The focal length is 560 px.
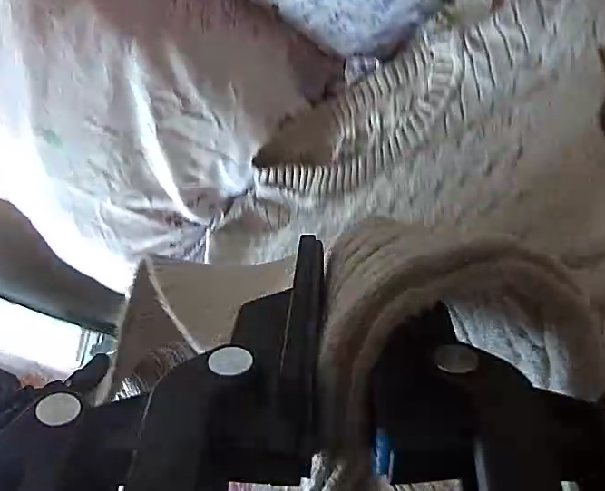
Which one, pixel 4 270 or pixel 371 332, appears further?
pixel 4 270

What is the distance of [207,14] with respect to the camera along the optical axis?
389mm

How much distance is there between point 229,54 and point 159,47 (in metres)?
0.055

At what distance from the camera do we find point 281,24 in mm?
410

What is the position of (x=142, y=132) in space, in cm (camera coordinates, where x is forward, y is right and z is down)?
(47.0, -14.1, -9.4)

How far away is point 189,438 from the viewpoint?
0.229 feet

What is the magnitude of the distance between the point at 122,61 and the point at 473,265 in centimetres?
38.0

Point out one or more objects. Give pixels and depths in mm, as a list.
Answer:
- sweater [488, 139]: 284 mm
- collar [388, 103]: 383 mm

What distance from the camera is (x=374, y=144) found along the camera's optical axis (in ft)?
1.275

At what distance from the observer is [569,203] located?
222 millimetres

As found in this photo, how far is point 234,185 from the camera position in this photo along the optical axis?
20.35 inches

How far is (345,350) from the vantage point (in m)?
0.089

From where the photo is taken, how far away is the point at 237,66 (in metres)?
0.410

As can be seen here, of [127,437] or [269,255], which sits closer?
[127,437]

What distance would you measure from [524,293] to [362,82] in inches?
12.87

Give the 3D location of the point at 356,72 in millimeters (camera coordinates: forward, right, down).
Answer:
(403, 41, -130)

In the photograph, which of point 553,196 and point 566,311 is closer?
point 566,311

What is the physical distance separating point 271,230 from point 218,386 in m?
0.417
